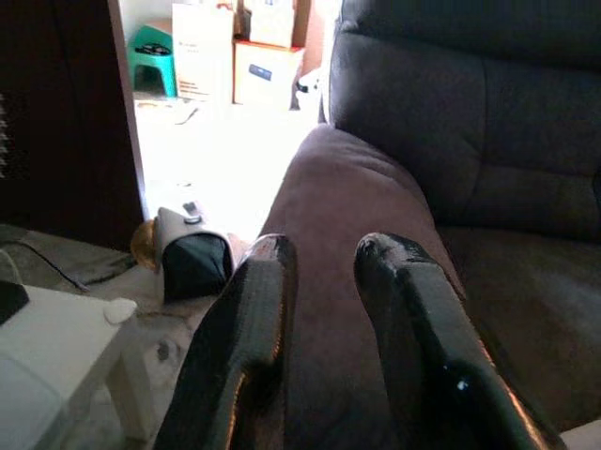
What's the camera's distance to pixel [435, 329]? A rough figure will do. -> The camera is 6 centimeters from pixel [435, 329].
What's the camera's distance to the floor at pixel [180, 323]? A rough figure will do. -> The camera is 108 centimeters from the floor at pixel [180, 323].
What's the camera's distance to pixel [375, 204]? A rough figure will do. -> The camera is 53 centimeters from pixel [375, 204].
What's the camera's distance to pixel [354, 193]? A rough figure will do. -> The camera is 55 centimeters from pixel [354, 193].
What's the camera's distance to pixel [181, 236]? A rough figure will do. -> The camera is 101 centimeters from pixel [181, 236].
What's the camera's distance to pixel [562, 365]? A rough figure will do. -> The camera is 50 centimeters from pixel [562, 365].
